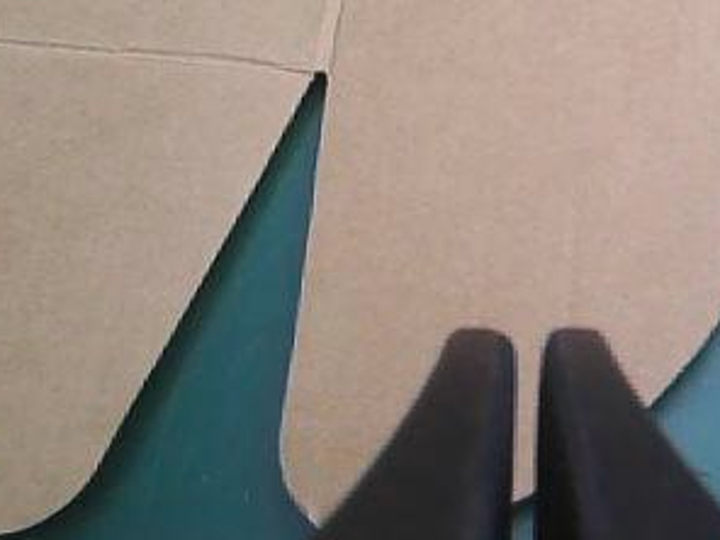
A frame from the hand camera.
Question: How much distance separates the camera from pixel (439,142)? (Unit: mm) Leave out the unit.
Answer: 220

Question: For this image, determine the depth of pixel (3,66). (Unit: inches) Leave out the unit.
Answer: 9.3

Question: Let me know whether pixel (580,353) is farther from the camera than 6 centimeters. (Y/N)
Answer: Y

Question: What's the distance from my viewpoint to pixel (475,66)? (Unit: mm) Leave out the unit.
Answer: 225

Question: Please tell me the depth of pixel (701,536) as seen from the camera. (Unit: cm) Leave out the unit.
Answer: 8.3

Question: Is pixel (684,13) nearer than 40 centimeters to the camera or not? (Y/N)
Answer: Y

